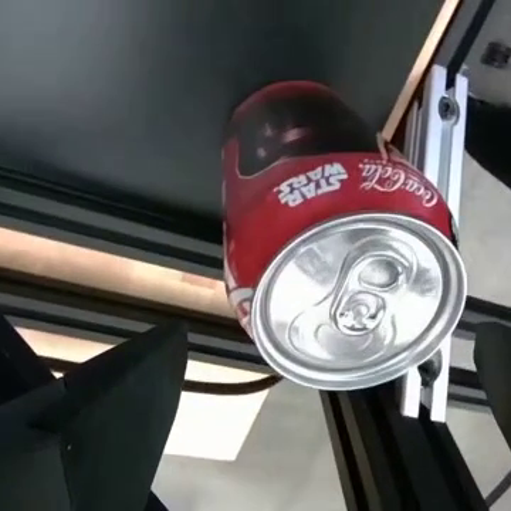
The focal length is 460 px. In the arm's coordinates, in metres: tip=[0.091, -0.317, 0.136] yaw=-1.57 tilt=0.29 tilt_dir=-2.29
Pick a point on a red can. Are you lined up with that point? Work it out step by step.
Red can: pixel (335, 233)
Spot straight below the gripper: (325, 327)
Error right in the image ≈ 0.002 m
Error up in the image ≈ 0.026 m
Image right, in the arm's axes = (cos(yaw), sin(yaw)) = (cos(-1.57), sin(-1.57)) = (0.001, -1.000)
Image up, in the arm's axes = (-sin(yaw), cos(yaw)) = (1.000, 0.001)
Move = error right * image right + error up * image up = 0.002 * (0.001, -1.000) + 0.026 * (1.000, 0.001) = (0.026, -0.002) m
Goal = tip + move = (0.091, -0.317) + (0.026, -0.002) = (0.117, -0.319) m
Length of the move = sqrt(0.026^2 + (-0.002)^2) = 0.026 m
Lined up (within 0.02 m)? 0.026 >= 0.02, so no
